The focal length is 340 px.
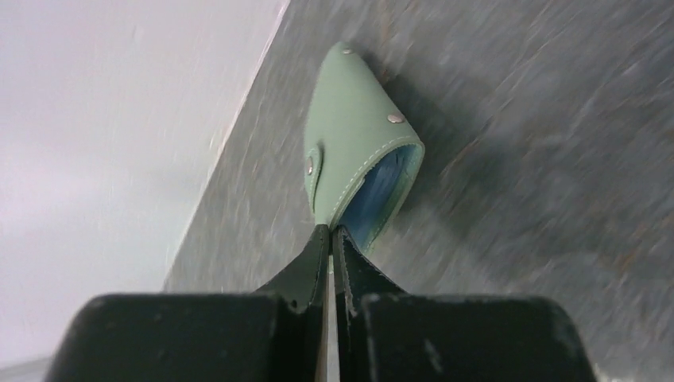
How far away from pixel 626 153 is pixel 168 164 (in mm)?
377

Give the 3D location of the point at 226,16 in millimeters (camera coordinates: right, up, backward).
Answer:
(-83, 133, -258)

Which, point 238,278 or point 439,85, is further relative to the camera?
point 238,278

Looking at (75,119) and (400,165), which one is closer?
(400,165)

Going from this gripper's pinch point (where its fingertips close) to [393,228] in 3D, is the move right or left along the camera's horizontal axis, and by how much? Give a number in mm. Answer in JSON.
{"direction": "right", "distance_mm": 33}

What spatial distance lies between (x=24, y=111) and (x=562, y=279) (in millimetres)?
358

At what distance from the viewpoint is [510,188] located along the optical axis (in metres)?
0.14

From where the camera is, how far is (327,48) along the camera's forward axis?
0.23m

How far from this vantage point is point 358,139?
14.1cm

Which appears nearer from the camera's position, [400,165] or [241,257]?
[400,165]

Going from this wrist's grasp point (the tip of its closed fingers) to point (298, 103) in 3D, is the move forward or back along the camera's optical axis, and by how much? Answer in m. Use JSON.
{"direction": "forward", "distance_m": 0.108}

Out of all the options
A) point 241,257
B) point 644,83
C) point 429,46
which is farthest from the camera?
point 241,257

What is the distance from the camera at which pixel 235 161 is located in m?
0.35

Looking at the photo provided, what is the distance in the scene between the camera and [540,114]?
127 mm

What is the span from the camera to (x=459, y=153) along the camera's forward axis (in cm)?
15.4

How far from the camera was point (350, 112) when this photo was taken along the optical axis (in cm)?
15.6

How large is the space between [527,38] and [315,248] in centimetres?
11.2

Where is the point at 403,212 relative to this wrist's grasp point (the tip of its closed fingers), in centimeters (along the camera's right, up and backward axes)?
(3.7, 0.7, -3.1)

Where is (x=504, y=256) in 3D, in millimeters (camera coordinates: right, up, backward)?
(69, -26, -139)

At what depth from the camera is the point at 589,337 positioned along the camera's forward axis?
0.12 metres

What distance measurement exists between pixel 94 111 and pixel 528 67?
313 mm

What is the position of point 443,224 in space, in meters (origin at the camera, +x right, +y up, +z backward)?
(0.051, -0.015, -0.162)

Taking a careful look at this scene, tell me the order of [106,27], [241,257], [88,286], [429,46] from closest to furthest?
1. [429,46]
2. [106,27]
3. [241,257]
4. [88,286]

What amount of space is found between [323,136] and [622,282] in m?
0.13

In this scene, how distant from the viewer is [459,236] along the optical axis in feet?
0.51

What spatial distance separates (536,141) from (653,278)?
5.6 cm

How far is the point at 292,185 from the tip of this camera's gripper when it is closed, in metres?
0.12
